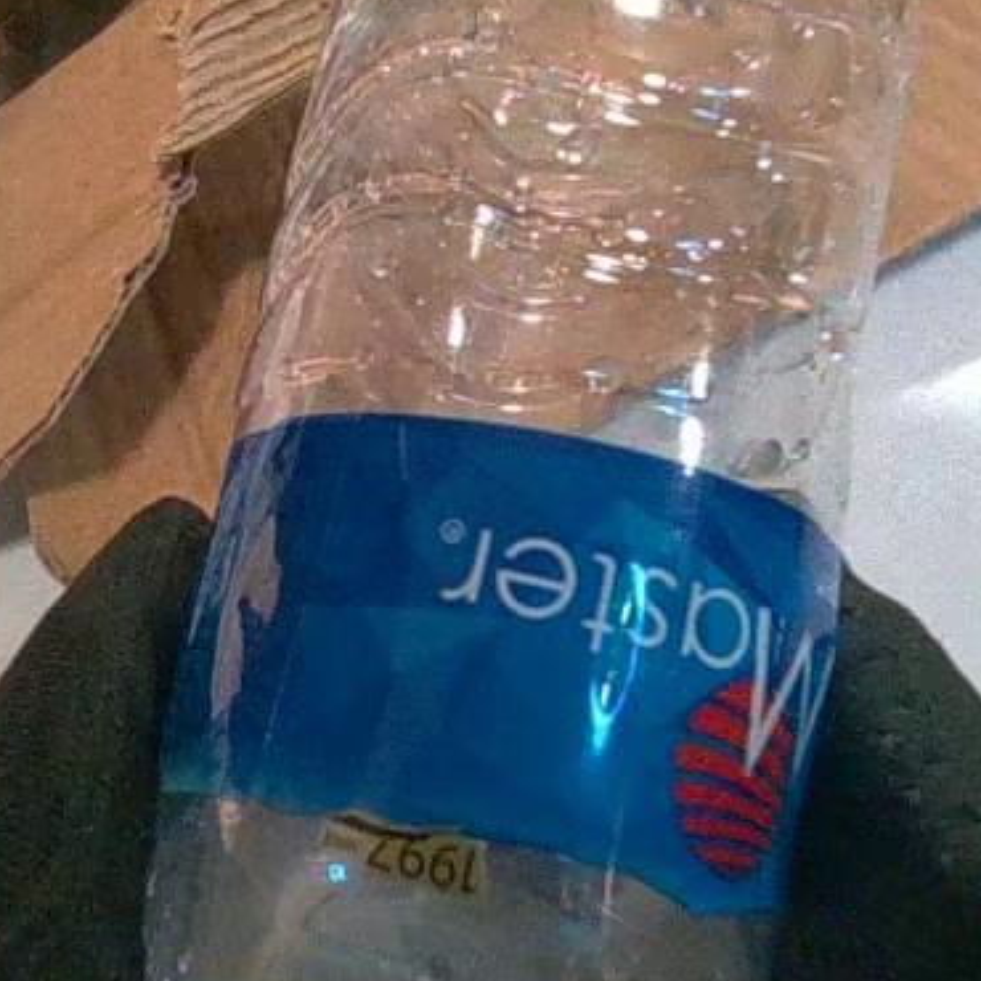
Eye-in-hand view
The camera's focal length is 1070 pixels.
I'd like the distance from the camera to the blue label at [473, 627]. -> 66 millimetres
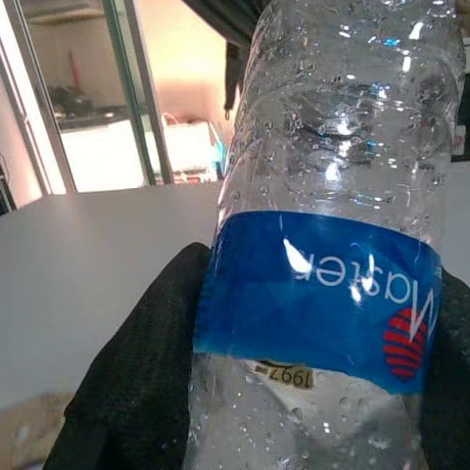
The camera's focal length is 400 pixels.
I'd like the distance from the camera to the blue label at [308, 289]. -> 65 millimetres
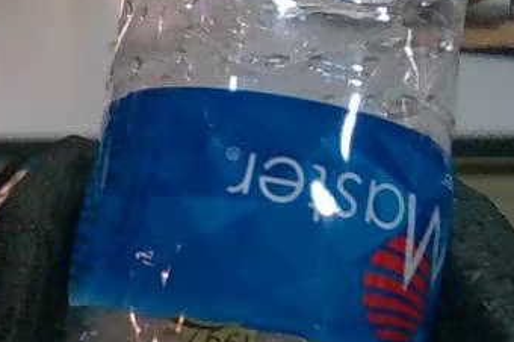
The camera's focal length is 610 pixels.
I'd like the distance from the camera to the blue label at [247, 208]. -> 64 millimetres
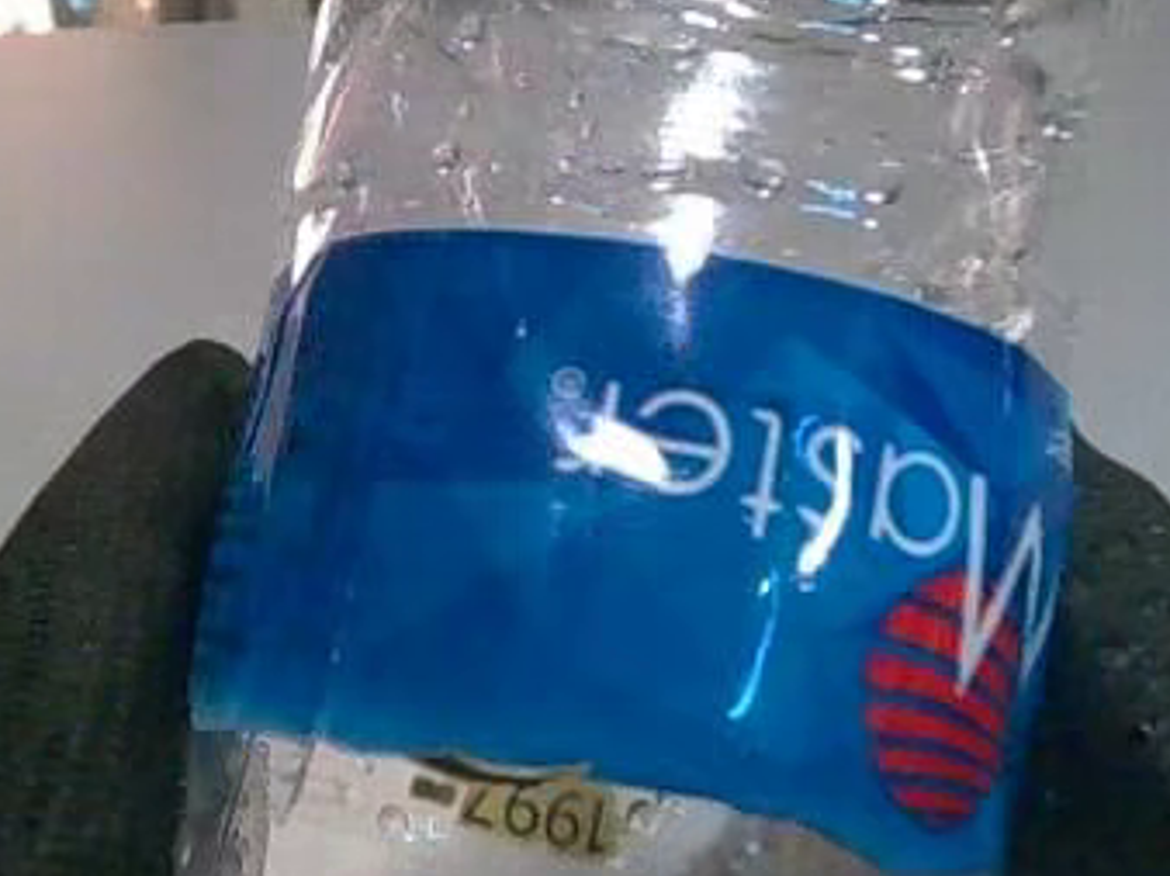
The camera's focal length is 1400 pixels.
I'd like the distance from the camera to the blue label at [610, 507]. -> 64 millimetres
